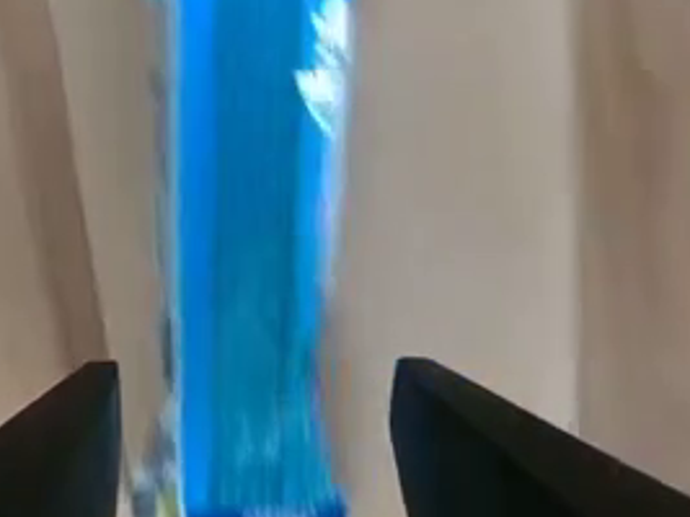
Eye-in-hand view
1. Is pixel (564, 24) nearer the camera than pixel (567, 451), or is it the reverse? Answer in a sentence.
Pretty sure it's pixel (567, 451).
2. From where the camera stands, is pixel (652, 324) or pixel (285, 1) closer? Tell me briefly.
Pixel (285, 1), by the look of it.
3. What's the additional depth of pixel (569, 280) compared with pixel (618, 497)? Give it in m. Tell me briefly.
Roughly 0.072 m.
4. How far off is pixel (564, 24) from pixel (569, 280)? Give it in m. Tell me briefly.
Close to 0.040 m.
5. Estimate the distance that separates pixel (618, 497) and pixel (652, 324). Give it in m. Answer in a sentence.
I'd say 0.076 m.
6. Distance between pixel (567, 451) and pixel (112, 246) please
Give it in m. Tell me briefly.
approx 0.104 m
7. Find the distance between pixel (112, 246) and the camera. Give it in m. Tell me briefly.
Roughly 0.161 m.
